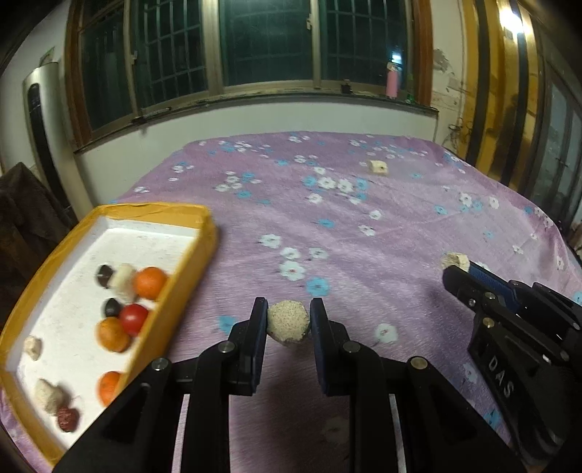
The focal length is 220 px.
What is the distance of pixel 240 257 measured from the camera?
22.3 centimetres

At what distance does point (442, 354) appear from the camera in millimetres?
130

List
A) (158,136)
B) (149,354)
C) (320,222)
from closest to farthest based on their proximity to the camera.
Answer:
(149,354)
(320,222)
(158,136)

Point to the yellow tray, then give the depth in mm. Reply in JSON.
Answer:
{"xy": [189, 266], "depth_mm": 176}

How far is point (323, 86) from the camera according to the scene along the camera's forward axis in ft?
3.351

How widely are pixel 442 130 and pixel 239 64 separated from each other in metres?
1.307

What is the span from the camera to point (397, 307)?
0.552ft

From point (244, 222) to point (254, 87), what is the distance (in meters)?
1.204

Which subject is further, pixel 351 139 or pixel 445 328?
pixel 351 139

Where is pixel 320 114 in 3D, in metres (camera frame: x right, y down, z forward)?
(0.174, -0.717, 1.066)

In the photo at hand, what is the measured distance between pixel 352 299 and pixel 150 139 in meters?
1.515

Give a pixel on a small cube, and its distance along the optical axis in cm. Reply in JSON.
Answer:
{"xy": [378, 167], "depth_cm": 33.8}

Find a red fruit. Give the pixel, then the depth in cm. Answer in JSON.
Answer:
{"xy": [133, 319], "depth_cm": 13.8}

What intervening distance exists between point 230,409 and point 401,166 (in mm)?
467

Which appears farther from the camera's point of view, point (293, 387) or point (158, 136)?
point (158, 136)

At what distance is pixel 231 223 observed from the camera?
270mm

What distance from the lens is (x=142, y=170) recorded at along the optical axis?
1256 millimetres

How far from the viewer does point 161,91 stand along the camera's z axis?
1.098 metres

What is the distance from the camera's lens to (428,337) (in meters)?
0.143

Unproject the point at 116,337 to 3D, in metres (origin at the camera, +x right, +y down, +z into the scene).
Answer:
(-0.137, 0.073, 0.128)
